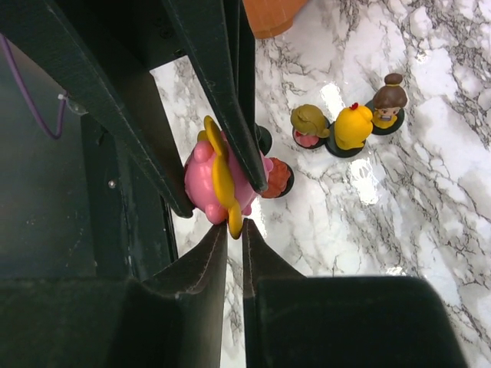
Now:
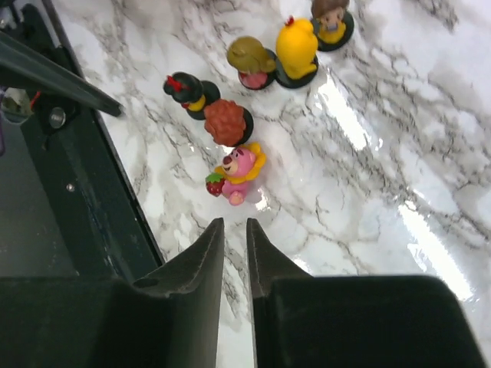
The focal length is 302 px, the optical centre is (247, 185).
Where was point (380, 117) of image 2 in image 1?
[408, 203]
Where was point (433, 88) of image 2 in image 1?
[460, 191]
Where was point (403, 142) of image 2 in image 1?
[424, 230]
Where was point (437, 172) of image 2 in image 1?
[448, 265]
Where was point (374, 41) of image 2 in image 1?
[418, 136]
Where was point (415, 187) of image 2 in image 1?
[426, 272]
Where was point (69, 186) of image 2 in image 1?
[111, 183]
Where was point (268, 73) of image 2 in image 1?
[320, 138]
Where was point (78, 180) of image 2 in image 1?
[120, 179]
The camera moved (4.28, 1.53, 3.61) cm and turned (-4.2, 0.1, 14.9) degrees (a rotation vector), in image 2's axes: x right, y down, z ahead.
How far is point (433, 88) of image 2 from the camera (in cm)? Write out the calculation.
In image 1: (460, 191)
Lens distortion: small
With the camera's turn undone = (460, 191) rotated by (4.2, -0.1, -14.9) degrees = (452, 114)
Parallax in y = 114 − 88 = 26 px
Pixels from centre = 114 − 185 = -71 px
Depth = (focal length × move down − pixels from centre × move ahead) / parallax = (302 × 1.53 − (-71) × 3.61) / 26 = (462.06 − (-256.31)) / 26 = 718.37 / 26 = 27.6 cm
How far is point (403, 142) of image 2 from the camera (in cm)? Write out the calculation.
In image 1: (424, 230)
Lens distortion: small
With the camera's turn undone = (424, 230) rotated by (4.2, -0.1, -14.9) degrees = (426, 161)
Parallax in x = 426 − 403 = 23 px
Pixels from centre = 426 − 247 = 179 px
Depth = (focal length × move right − pixels from centre × move ahead) / parallax = (302 × 4.28 − 179 × 3.61) / 23 = (1292.56 − 646.19) / 23 = 646.37 / 23 = 28.1 cm
